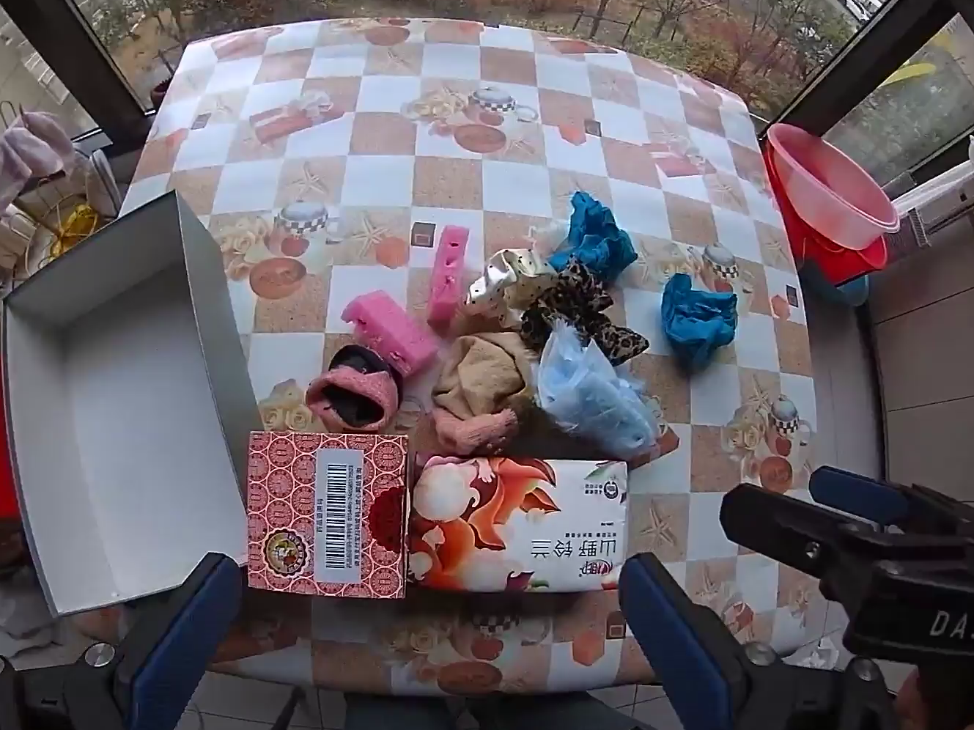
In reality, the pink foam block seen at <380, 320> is 4 cm wide.
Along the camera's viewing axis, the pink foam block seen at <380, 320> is 34 cm out.
